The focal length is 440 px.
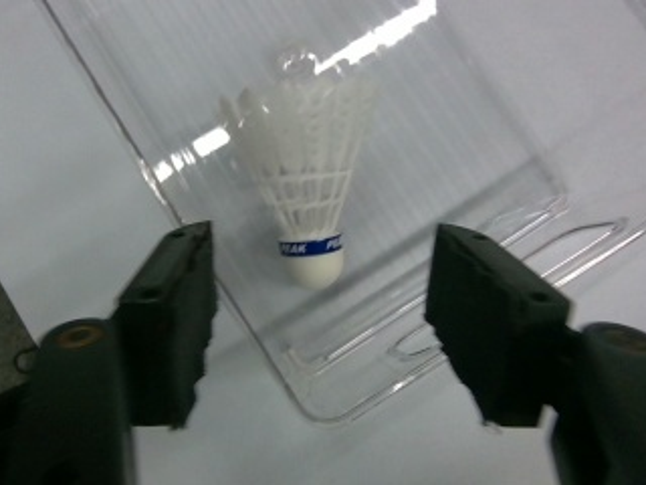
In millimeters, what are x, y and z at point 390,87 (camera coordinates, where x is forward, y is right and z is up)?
(213, 32, 74)

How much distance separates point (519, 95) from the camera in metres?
0.219

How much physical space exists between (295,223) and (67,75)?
134 millimetres

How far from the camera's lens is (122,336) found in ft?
0.233

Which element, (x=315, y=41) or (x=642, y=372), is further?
(x=315, y=41)

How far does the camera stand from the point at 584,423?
0.065 meters

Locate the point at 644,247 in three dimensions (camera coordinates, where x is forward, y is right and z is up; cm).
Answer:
(21.9, 15.0, -0.2)

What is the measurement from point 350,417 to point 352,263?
6.9 cm

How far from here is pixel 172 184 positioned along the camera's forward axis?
198mm

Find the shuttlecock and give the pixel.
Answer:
[309, 182]

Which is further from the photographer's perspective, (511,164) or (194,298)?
(511,164)

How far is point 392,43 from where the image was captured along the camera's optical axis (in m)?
0.215

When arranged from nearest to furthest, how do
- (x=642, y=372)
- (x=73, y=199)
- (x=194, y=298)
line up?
(x=642, y=372) < (x=194, y=298) < (x=73, y=199)

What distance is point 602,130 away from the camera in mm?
222

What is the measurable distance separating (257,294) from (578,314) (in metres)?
0.148

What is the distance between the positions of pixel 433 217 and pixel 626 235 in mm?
92

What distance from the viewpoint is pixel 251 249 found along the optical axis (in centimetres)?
19.9

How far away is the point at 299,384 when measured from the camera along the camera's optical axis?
197mm
